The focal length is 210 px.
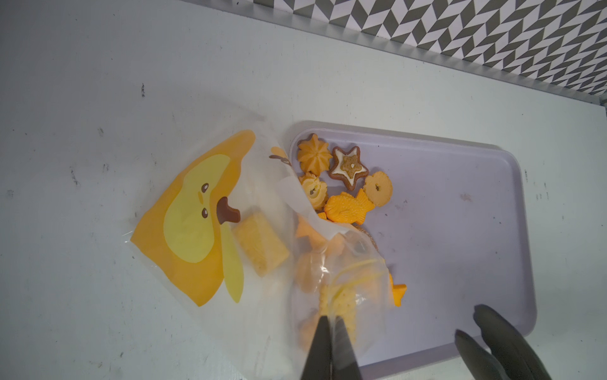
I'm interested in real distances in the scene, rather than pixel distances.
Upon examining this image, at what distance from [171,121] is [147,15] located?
112 mm

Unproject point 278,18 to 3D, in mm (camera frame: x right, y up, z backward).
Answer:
(-53, 221, -273)

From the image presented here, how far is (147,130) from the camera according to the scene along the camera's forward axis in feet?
0.702

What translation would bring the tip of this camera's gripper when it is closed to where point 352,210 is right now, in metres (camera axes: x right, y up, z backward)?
(0.040, 0.041, -0.158)

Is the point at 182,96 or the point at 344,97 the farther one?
the point at 344,97

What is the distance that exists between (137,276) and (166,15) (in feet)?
0.854

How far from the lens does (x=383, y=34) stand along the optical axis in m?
0.312

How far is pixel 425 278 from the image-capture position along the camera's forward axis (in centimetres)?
29.2

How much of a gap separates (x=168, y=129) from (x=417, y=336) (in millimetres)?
373

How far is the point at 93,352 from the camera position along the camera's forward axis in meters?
0.181

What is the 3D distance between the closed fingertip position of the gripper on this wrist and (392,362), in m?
0.233

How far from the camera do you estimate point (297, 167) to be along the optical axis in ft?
0.830

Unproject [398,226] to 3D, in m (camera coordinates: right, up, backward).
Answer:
(0.108, -0.031, -0.288)

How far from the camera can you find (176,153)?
0.220 metres

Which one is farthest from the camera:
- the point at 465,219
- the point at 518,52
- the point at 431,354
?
the point at 518,52

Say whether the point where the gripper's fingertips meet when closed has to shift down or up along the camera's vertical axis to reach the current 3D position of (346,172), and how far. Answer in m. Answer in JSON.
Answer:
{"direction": "up", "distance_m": 0.084}

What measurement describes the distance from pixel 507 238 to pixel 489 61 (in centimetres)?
28.7

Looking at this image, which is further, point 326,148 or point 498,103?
point 498,103

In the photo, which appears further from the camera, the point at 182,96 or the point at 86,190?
the point at 182,96

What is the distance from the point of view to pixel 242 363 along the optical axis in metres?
0.208

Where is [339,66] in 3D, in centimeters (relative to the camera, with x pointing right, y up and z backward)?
(2.8, 17.7, -29.8)

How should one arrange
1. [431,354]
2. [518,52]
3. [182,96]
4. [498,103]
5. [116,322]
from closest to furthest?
[116,322], [182,96], [431,354], [518,52], [498,103]

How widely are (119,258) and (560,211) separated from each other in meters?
0.687

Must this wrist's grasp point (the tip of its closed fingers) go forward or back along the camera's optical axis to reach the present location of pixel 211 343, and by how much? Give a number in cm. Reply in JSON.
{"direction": "forward", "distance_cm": 11.2}

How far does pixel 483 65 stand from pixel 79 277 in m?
0.606

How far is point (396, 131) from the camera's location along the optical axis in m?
0.311

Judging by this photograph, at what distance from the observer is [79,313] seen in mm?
181
